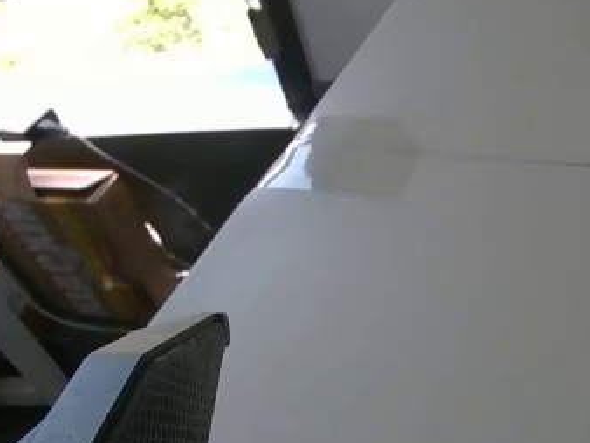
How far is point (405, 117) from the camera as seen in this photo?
14.55 inches

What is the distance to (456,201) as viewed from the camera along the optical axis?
29.9 centimetres

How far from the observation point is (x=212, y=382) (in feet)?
0.322

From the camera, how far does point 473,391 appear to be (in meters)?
0.213

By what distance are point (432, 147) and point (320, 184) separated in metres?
0.058

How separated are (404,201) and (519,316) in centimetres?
9.3

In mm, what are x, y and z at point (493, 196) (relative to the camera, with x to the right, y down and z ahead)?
(86, -11, 294)

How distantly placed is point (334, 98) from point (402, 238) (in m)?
0.151

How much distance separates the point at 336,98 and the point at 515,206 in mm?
162

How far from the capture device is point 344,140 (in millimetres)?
371

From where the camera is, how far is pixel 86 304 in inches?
48.19

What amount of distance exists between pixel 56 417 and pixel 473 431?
158 mm

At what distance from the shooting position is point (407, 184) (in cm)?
32.1

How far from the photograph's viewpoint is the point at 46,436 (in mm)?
68

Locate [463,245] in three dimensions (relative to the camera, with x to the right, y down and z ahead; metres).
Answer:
(0.068, 0.009, 0.274)

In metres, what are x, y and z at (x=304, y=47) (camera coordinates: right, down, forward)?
(0.017, -0.256, 1.060)

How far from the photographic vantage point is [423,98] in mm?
381
